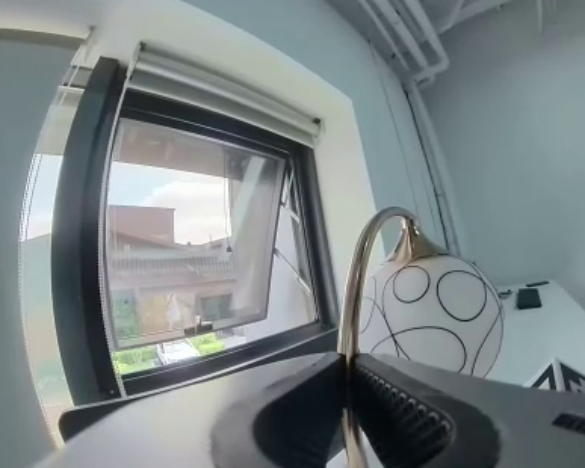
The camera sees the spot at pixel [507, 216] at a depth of 1288 millimetres.
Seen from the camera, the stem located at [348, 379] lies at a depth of 91 millimetres.
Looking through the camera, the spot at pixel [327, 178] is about 890 millimetres away.
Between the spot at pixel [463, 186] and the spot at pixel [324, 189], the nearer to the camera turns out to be the spot at pixel [324, 189].
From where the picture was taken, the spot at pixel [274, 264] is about 1064 millimetres away.
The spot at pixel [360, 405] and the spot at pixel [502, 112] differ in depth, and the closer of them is the spot at pixel [360, 405].
